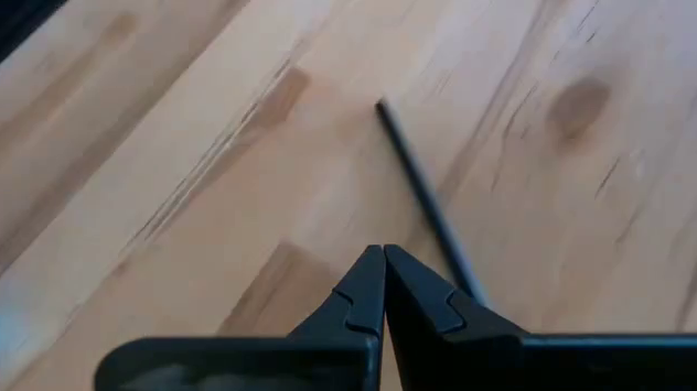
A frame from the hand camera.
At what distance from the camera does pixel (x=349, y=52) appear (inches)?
6.3 inches

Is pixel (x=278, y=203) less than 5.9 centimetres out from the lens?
no

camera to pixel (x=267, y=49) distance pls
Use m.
0.166 metres

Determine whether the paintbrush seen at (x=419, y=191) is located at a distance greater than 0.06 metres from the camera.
yes

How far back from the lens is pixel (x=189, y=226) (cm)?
13.9 centimetres

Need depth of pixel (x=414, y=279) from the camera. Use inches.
3.2 inches

